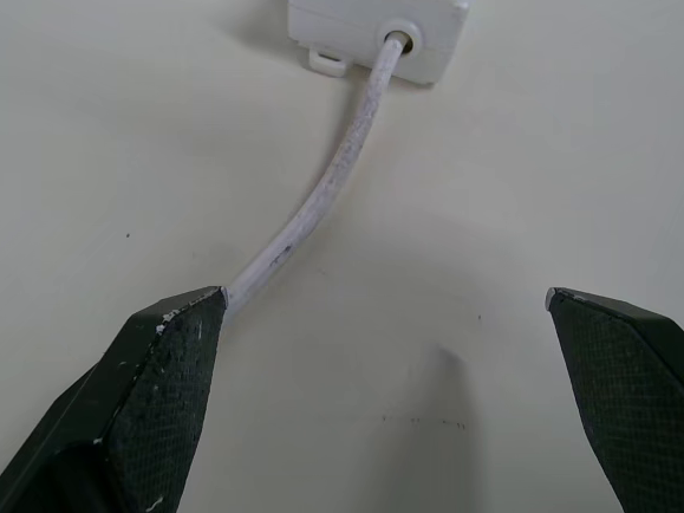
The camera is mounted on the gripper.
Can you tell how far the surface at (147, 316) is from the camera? About 2.9in
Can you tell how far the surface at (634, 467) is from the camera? About 2.8in
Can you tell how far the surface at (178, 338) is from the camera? About 2.9in
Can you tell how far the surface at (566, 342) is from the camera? About 3.7in
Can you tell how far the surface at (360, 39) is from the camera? About 5.2in
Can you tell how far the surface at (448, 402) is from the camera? About 4.3in
